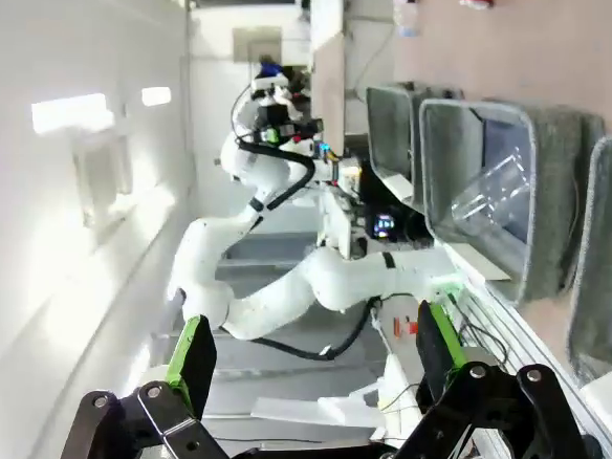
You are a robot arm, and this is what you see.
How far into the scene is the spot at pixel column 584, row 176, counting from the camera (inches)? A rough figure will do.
13 inches
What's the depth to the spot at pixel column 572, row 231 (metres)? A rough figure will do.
0.35 metres
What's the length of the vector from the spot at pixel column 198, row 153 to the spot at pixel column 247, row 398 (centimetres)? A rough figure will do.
414 centimetres
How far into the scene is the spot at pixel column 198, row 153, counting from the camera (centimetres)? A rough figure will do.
616 centimetres
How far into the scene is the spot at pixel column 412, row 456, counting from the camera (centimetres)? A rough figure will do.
7 centimetres
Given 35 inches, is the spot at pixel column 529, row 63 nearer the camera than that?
Yes
